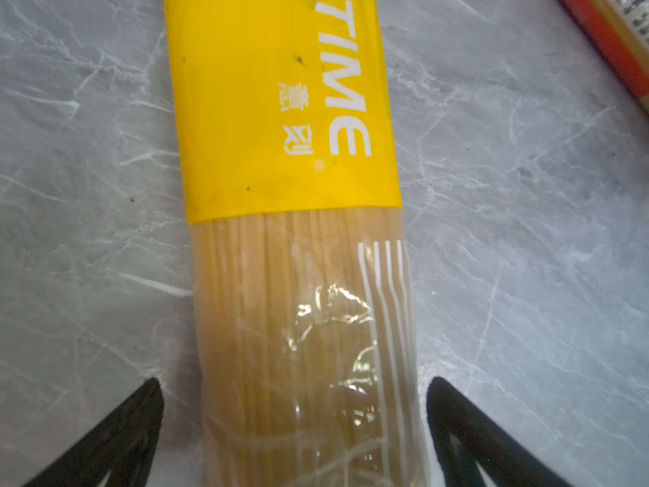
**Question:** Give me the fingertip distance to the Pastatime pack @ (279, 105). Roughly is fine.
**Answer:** about 9 centimetres

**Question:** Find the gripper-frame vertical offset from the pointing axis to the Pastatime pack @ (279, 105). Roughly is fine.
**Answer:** up: 8 centimetres

